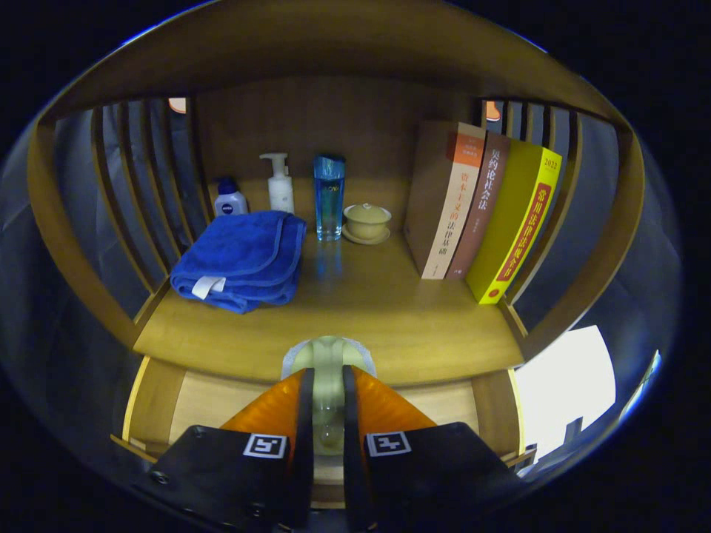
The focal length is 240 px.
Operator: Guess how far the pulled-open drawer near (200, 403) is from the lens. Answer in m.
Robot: 0.268
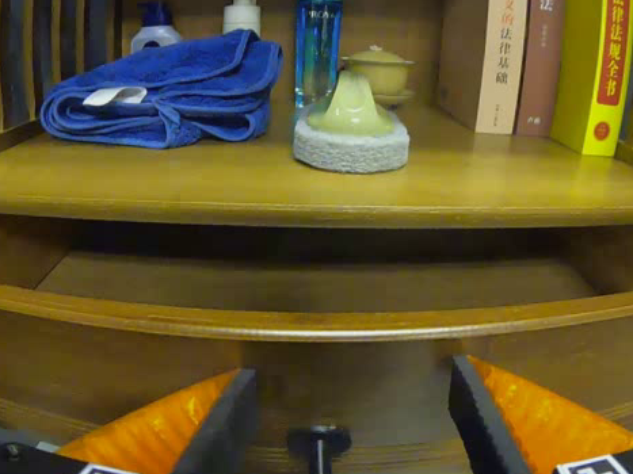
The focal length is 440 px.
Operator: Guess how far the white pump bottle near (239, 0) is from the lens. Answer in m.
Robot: 0.438
